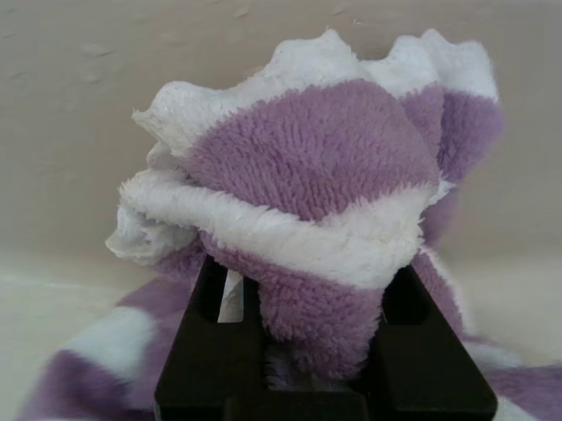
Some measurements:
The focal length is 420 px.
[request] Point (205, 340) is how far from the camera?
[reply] Along the camera's viewing axis, point (205, 340) is 3.2 in out.
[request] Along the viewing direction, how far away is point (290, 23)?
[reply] In this image, the depth of point (290, 23) is roughly 5.8 in.
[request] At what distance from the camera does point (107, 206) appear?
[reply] The estimated depth of point (107, 206) from the camera is 7.3 in.
